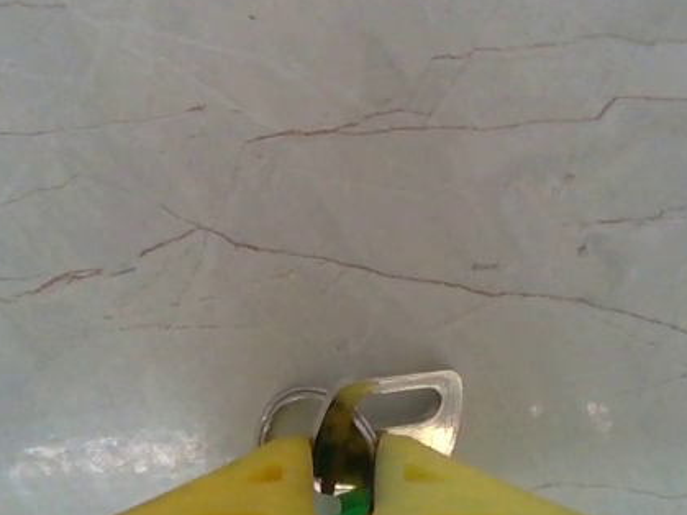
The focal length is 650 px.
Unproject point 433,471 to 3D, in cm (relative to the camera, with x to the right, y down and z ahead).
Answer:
(1.1, 2.6, 8.0)

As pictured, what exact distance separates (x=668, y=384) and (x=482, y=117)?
50 mm

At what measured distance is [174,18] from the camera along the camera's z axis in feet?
0.289

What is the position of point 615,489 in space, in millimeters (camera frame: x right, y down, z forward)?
(43, 37, 105)

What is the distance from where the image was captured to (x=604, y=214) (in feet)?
0.307

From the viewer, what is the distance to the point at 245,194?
0.309 ft

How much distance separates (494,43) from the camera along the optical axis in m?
0.088

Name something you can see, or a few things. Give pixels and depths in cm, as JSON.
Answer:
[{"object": "keys", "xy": [343, 430], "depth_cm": 9.9}]

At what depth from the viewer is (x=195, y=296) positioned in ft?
0.322

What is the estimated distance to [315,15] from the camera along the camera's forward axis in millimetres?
88

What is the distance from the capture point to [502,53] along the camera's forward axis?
88 mm

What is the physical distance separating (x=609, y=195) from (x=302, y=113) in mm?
46

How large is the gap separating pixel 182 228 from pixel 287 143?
0.80 inches

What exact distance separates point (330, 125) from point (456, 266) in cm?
2.8

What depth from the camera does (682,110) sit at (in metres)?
0.090
